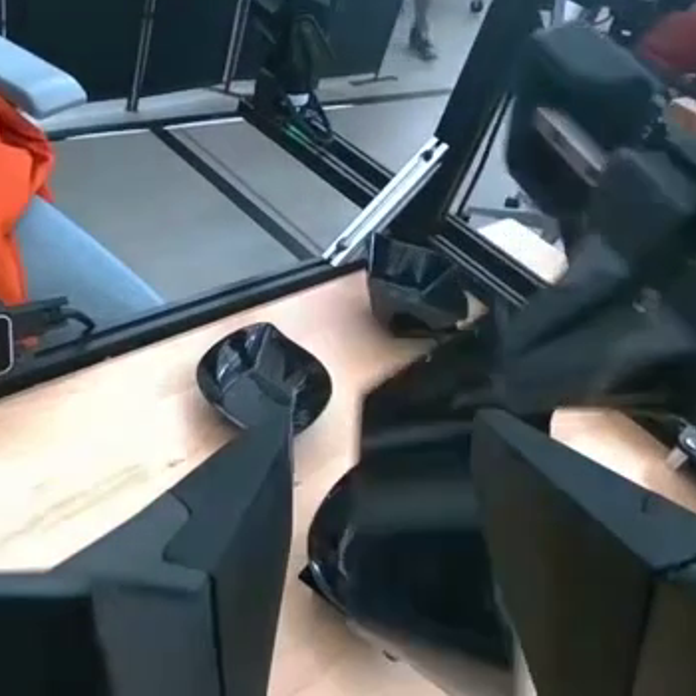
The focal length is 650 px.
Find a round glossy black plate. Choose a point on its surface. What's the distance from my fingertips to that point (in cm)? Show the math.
Where the fingertips would meet: pixel (377, 446), depth ~ 10.9 cm
Round glossy black plate: pixel (259, 374), depth ~ 49.2 cm
Forward = object depth - fingertip depth = 49.2 - 10.9 = 38.3 cm
Right of the fingertips ~ -5.2 cm
Down from the fingertips ~ 1.1 cm
Total distance = sqrt(forward**2 + right**2 + down**2) = sqrt(38.3**2 + (-5.2)**2 + 1.1**2) = 38.7 cm
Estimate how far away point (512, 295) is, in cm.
72.7
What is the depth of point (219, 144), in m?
2.909
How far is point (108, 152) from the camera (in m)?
2.570
